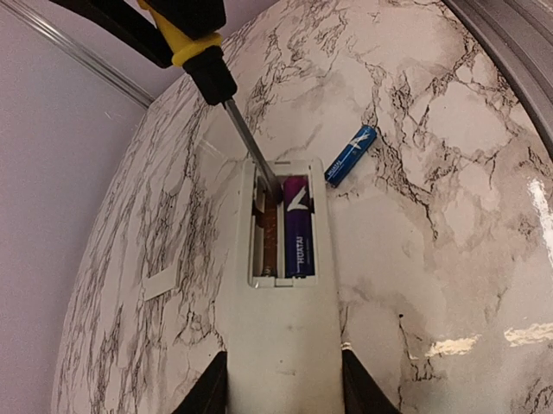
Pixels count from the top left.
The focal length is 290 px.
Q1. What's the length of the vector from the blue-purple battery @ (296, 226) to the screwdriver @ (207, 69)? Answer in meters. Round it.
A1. ~0.06m

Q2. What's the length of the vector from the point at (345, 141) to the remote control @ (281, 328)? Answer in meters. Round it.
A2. ~0.13m

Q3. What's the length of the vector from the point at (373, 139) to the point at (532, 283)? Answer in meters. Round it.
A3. ~0.12m

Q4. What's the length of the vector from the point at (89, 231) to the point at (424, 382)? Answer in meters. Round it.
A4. ~0.69m

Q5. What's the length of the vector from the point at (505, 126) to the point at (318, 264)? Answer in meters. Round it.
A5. ~0.12m

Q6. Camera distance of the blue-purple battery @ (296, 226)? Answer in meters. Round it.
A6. ~0.11m

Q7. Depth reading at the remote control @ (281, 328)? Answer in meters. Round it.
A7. ~0.08m

